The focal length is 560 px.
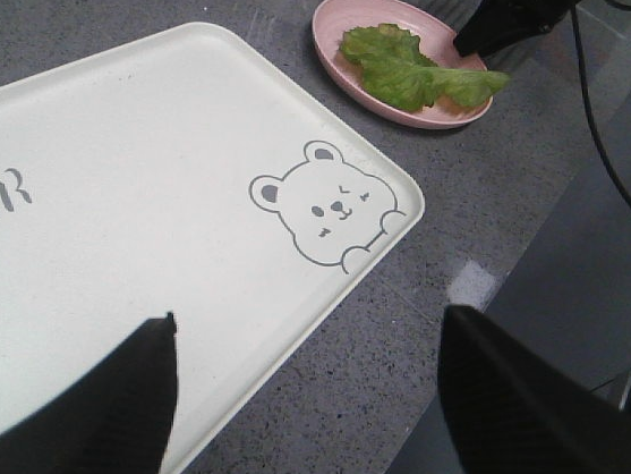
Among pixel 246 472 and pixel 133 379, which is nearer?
pixel 133 379

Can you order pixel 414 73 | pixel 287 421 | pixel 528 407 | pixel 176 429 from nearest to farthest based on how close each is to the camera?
1. pixel 528 407
2. pixel 176 429
3. pixel 287 421
4. pixel 414 73

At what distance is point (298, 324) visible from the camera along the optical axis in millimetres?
361

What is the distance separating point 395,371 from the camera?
37.1 centimetres

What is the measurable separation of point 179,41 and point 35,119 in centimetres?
15.3

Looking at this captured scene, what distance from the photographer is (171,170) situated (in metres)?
0.397

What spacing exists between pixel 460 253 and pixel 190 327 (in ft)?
0.747

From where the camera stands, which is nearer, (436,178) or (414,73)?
(436,178)

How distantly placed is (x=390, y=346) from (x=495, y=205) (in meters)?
0.195

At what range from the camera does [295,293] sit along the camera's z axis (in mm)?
373

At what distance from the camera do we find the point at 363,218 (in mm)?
434

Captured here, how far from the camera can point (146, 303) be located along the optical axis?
13.14 inches

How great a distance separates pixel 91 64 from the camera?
1.396 ft

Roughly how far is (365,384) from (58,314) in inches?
7.33

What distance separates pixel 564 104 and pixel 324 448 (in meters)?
0.512

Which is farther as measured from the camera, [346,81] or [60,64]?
[346,81]

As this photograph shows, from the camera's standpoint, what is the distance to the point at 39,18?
450 mm

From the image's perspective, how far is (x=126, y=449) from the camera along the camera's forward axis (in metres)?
0.089

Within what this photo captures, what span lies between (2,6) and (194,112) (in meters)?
0.182

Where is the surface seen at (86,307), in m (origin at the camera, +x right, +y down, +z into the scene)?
(-0.130, 0.040, 0.321)

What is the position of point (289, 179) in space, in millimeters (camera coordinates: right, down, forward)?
(-20, -44, 431)

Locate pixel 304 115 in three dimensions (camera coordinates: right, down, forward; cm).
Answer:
(-1.0, -10.6, 48.1)

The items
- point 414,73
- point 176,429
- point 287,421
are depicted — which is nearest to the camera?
point 176,429
